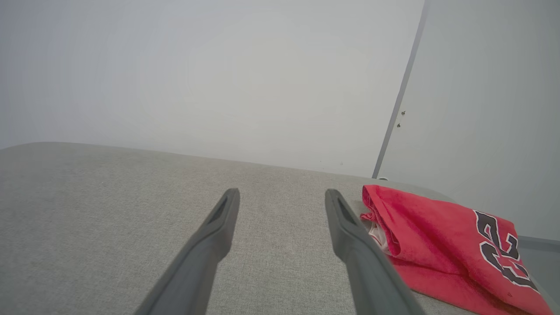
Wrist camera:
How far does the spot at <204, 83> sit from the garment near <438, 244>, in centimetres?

around 64 centimetres

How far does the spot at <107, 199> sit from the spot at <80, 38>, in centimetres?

around 59 centimetres

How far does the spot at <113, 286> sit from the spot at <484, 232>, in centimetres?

around 42 centimetres

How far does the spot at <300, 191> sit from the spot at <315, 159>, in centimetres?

around 31 centimetres

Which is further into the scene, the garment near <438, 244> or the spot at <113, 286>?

the garment near <438, 244>

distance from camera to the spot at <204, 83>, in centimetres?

around 62 centimetres

